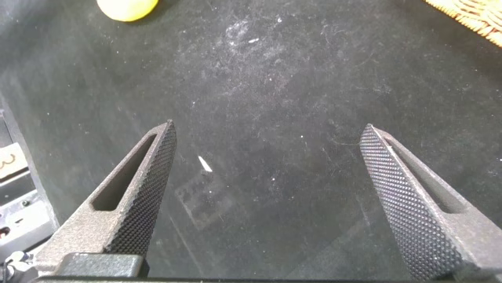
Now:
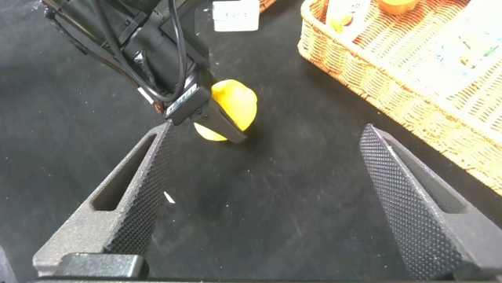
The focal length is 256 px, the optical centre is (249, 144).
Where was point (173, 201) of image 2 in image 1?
[210, 169]
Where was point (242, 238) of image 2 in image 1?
[291, 220]
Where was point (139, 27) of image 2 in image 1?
out of view
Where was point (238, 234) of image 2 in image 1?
[285, 214]
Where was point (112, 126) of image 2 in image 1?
[144, 79]
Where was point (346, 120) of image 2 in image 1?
[449, 68]
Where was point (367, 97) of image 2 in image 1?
[491, 30]
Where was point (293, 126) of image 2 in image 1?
[366, 78]
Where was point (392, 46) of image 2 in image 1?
out of view
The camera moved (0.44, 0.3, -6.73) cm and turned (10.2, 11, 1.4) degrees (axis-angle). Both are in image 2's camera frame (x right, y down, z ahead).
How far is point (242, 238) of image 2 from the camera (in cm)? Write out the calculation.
Match in image 1: (291, 220)
Lens distortion: small
With the camera's turn undone = (291, 220) rotated by (-10.2, -11, -1.4) degrees = (245, 271)
Shift in y = 271 - 238 = 33 px
Pixels from centre = 271 - 144 = 127 px
Depth = (focal length * move down - pixels from centre * move ahead) / shift = (256 * 0.3 - 127 * (-6.73)) / 33 = (76.8 - (-854.71)) / 33 = 931.51 / 33 = 28.2 cm
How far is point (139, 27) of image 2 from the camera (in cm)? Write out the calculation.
Match in image 1: out of view, so can't triangulate
Depth by eye: about 22.1 cm
